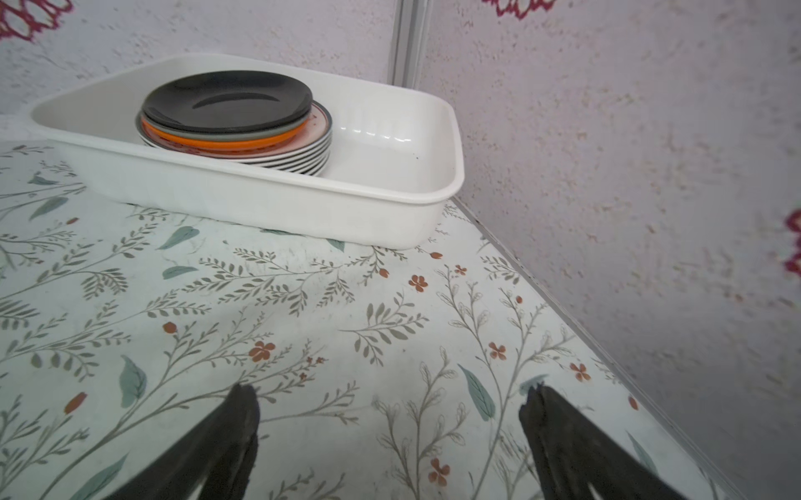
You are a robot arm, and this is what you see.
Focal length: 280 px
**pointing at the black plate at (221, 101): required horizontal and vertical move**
To face the black plate head-on, the hand should translate 181 mm to the left and 80 mm up.

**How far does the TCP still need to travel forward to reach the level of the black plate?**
Counting only the direction the gripper points, the black plate is ahead of the jaw tips by 263 mm.

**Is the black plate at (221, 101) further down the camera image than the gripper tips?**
No.

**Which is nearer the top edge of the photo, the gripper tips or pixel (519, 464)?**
The gripper tips are closer to the top edge than pixel (519, 464).

